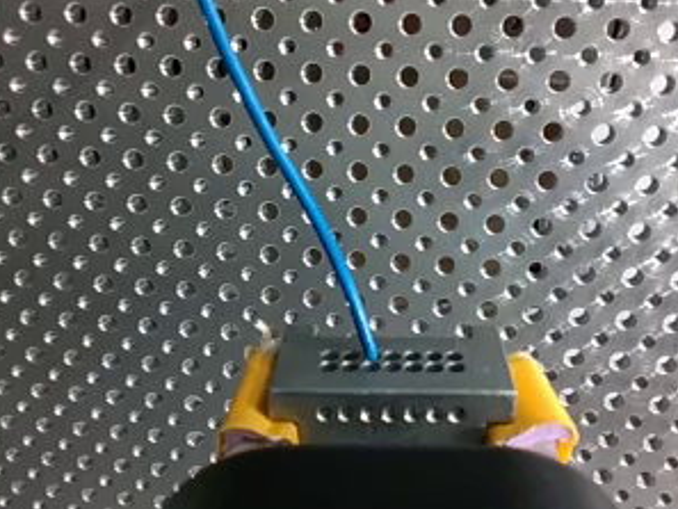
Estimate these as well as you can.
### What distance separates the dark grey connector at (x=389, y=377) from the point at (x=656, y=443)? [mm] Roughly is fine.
241 millimetres

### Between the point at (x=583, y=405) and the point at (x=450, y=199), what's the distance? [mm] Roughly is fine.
110 millimetres

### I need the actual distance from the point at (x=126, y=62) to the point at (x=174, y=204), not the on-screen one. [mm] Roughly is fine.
62 millimetres

